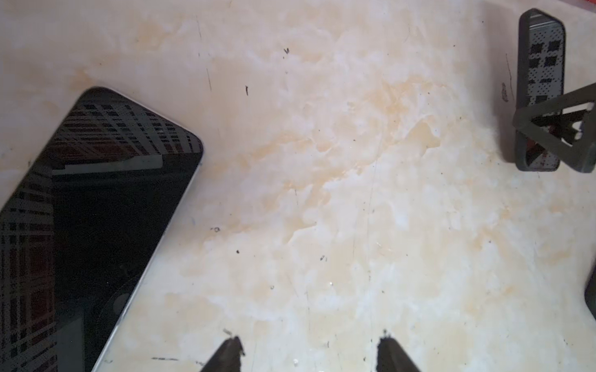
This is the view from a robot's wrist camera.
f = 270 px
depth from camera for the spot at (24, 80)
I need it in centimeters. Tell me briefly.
Along the camera's viewing axis, the spot at (24, 80) is 16.0 cm out.

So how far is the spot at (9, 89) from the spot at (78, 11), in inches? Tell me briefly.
The Euclidean distance from the spot at (9, 89) to the spot at (78, 11) measures 2.3 in.

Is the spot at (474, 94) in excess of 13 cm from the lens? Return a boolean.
true

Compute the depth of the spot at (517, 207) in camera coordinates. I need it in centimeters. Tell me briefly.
The camera sees the spot at (517, 207) at a depth of 28.6 cm.

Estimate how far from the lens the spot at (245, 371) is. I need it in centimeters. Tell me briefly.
The distance from the camera to the spot at (245, 371) is 16.9 cm.

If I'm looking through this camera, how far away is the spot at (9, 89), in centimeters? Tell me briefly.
From the viewpoint of this photo, the spot at (9, 89) is 15.7 cm away.

